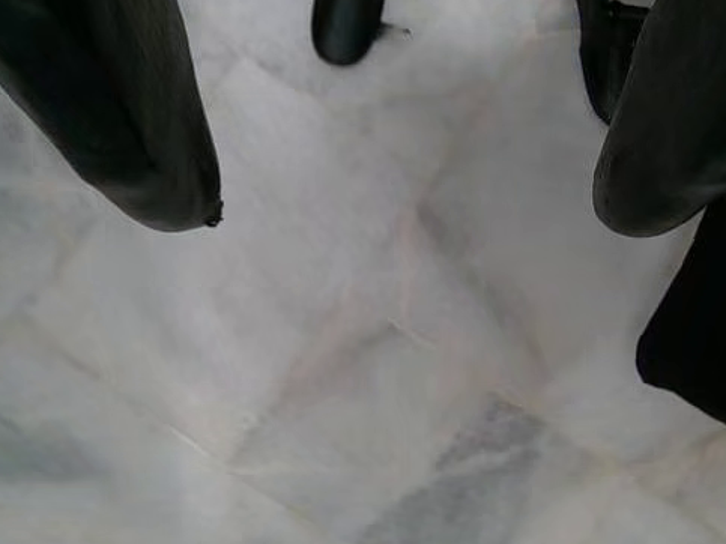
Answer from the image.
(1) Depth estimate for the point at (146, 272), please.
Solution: 64.4 cm.
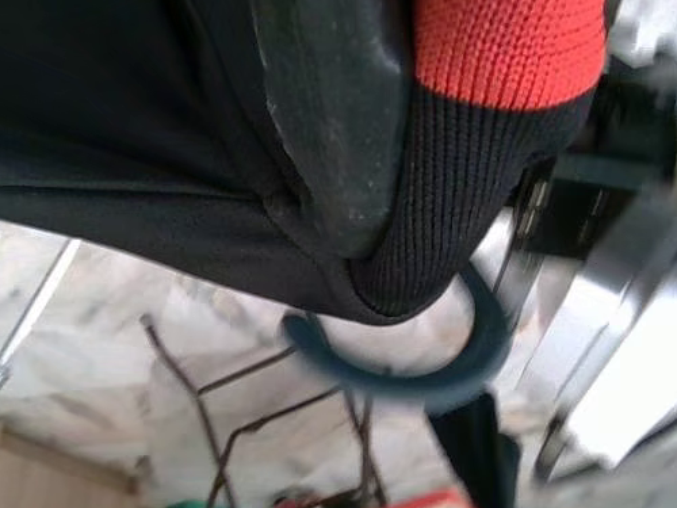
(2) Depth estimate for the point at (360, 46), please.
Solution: 6.6 cm.
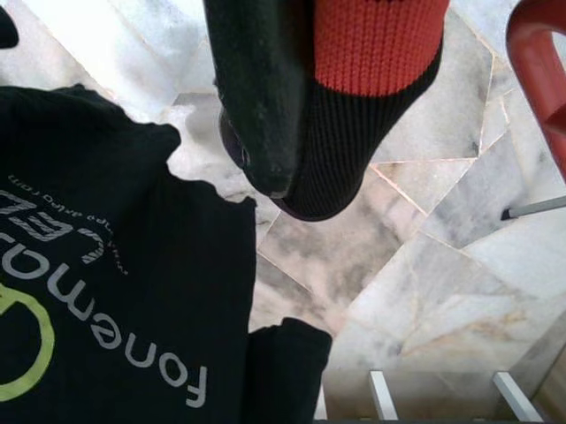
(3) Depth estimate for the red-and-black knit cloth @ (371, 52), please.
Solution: 6.5 cm.
